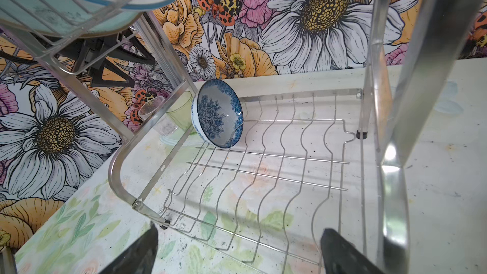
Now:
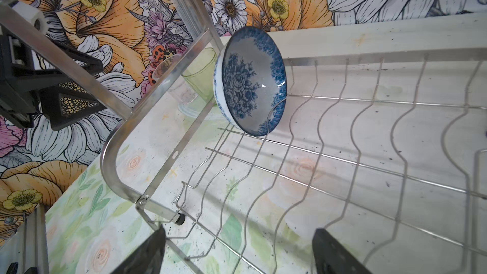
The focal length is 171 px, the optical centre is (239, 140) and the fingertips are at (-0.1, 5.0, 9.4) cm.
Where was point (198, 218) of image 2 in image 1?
[181, 220]
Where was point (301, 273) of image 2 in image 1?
[258, 238]
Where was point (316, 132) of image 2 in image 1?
[261, 142]
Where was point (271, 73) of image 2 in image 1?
[232, 107]
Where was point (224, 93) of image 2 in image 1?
[199, 121]
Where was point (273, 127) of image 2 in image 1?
[235, 142]
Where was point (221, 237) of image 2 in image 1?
[200, 230]
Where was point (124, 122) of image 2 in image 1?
[128, 141]
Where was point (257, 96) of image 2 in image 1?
[223, 123]
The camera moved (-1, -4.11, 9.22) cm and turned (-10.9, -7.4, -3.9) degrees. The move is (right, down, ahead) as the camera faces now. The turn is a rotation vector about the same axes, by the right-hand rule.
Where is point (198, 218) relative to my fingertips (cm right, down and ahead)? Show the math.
In image 1: (181, 220)
Lens distortion: small
Corrected for the turn = (181, 220) rotated by (10.9, 7.4, 3.9) degrees = (204, 178)
Disparity in y = 178 - 218 = -40 px
Pixels from centre = 178 - 140 = 38 px
Depth = (focal length · move down - pixels from centre · move ahead) / disparity = (171 · (-4.11) - 38 · 9.22) / (-40) = (-702.81 - 350.36) / (-40) = -1053.17 / (-40) = 26.3 cm
Right of the camera ≈ -6.2 cm
Down from the camera ≈ 11.1 cm
From the fingertips = (right, down, depth) - fingertips = (-6.2, 11.1, 26.3) - (-0.1, 5.0, 9.4) = (-6.1, 6.1, 16.9) cm
Between the fingers? no
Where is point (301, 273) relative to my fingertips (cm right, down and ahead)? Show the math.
In image 1: (258, 238)
Lens distortion: small
Corrected for the turn = (258, 238) rotated by (10.9, 7.4, 3.9) degrees = (273, 202)
Disparity in y = 202 - 273 = -71 px
Pixels from centre = 202 - 140 = 62 px
Depth = (focal length · move down - pixels from centre · move ahead) / disparity = (171 · (-4.11) - 62 · 9.22) / (-71) = (-702.81 - 571.64) / (-71) = -1274.45 / (-71) = 17.9 cm
Right of the camera ≈ 6.5 cm
Down from the camera ≈ 12.9 cm
From the fingertips = (right, down, depth) - fingertips = (6.5, 12.9, 17.9) - (-0.1, 5.0, 9.4) = (6.6, 7.9, 8.5) cm
Between the fingers? no
